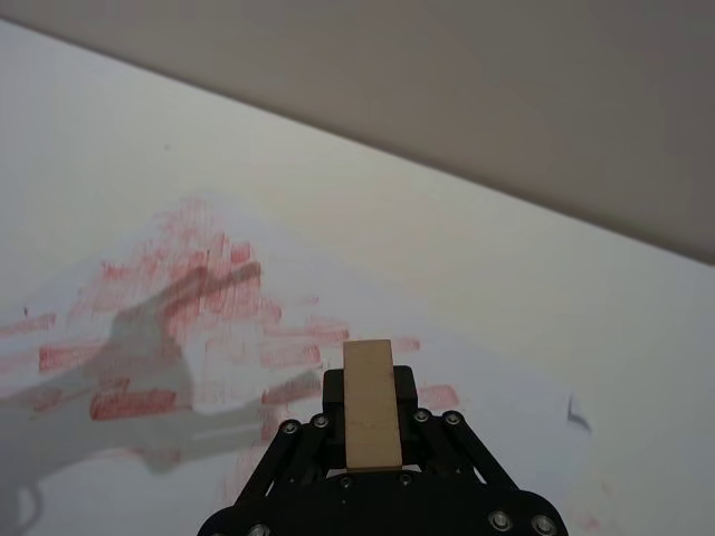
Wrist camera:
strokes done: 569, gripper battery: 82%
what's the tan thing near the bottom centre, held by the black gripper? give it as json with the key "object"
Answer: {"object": "wooden block"}
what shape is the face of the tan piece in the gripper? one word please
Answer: rectangular
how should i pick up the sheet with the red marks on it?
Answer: lift it gently by its clean edges so you don't crease it or smudge the red marks.
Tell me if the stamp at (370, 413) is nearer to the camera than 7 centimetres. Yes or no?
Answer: no
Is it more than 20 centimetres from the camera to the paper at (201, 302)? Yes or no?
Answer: yes
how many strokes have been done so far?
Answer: 569 strokes
